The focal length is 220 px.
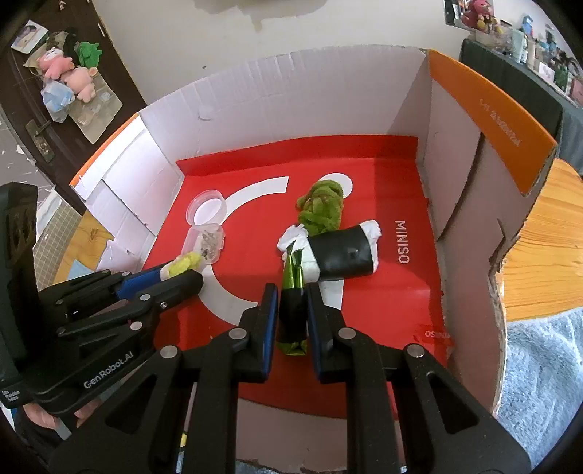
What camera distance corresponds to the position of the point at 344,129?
173 mm

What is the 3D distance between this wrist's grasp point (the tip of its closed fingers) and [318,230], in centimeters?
4.6

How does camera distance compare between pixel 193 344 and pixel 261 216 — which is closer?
pixel 193 344

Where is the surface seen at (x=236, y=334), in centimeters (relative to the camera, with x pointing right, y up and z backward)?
(-2.0, -3.7, -7.5)

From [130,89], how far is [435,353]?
169.7cm

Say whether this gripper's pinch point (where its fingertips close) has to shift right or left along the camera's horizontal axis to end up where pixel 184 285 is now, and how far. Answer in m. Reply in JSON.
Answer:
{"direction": "left", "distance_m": 0.070}

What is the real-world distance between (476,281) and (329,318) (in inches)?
3.04

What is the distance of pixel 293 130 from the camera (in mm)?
185

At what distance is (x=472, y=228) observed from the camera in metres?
0.090

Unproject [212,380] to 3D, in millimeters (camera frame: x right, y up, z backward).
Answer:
(-22, -43, -52)

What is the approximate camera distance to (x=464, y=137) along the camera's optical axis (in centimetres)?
8.6

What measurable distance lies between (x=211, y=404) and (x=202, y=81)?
0.218m

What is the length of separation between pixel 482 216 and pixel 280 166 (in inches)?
7.09

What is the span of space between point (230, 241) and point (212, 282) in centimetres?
3.7

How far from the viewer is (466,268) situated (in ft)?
0.308

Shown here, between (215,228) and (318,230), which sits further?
(215,228)

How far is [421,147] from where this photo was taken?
0.160 metres

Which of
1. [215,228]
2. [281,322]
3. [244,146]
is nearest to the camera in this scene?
[281,322]

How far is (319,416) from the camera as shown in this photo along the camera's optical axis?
0.293 feet

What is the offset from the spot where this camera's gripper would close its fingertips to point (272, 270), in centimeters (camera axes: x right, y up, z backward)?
(-1.3, 1.0, -2.8)

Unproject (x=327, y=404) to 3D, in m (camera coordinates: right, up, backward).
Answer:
(0.020, -0.092, -0.094)

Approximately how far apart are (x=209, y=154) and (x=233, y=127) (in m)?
0.046

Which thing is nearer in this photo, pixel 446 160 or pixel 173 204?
pixel 446 160

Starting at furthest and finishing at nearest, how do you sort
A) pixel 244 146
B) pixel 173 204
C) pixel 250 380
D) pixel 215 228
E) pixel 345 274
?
pixel 173 204 → pixel 244 146 → pixel 215 228 → pixel 345 274 → pixel 250 380

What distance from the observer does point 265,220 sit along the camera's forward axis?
0.606 feet

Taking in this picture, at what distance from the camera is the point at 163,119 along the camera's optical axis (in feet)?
0.609

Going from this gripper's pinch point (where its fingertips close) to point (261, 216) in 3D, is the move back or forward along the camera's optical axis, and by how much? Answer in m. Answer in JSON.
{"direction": "forward", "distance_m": 0.059}
